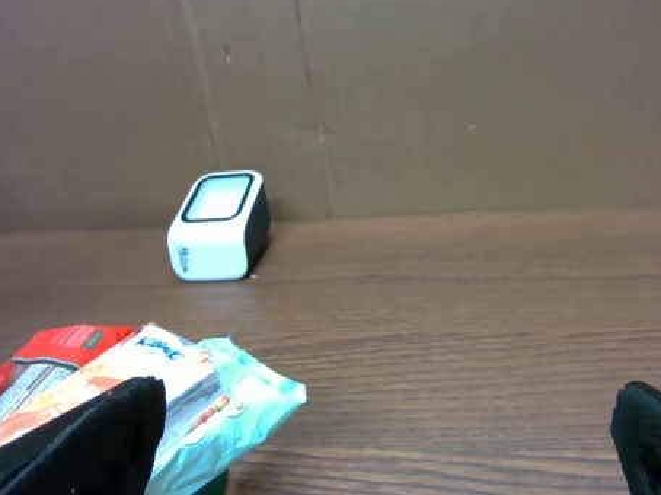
Question: The red package seen at (63, 348) is how far from the camera? Give it in cm. Just the number.
Answer: 37.4

Question: Please check if the fingers are aligned to the soft green packet seen at (267, 395) within 5 cm. Answer yes or no.
Answer: no

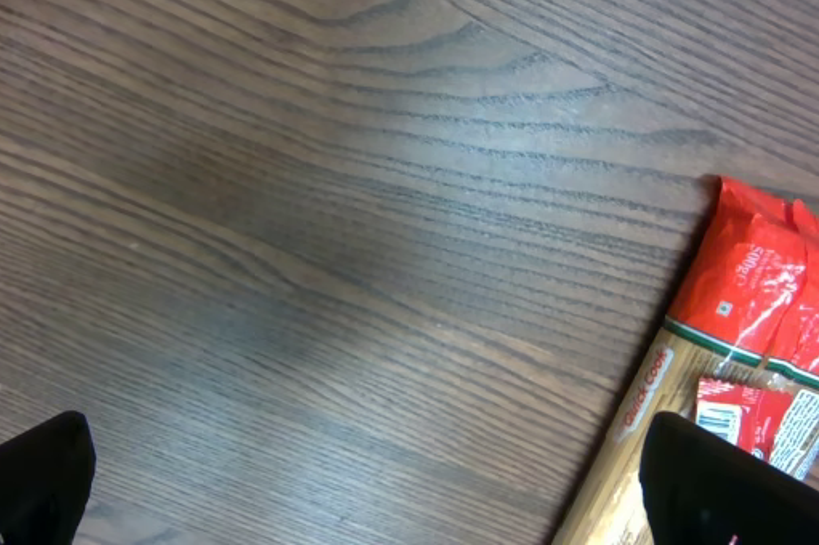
Question: The barcode seen at (718, 417) is how far from the camera? Give it in cm. Just the number.
Answer: 21.3

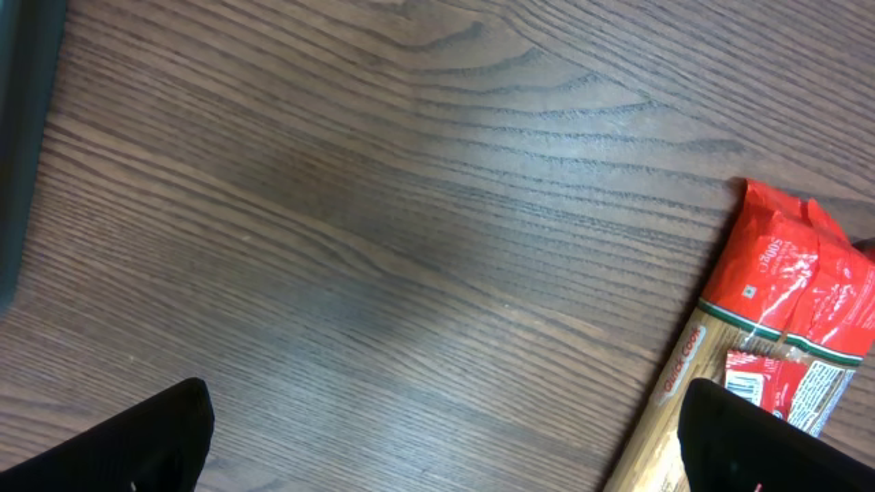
Question: The barcode seen at (743, 381) is how far from the camera? Give it in cm. Just the number.
Answer: 21.3

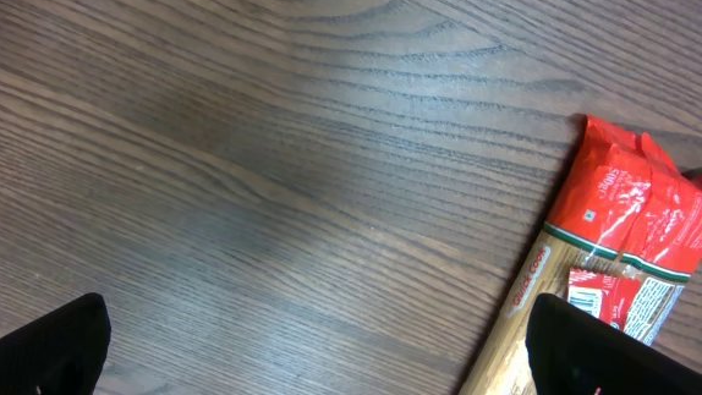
Question: The barcode seen at (583, 296) is how far from the camera? Give it in cm. Just the number.
Answer: 21.3

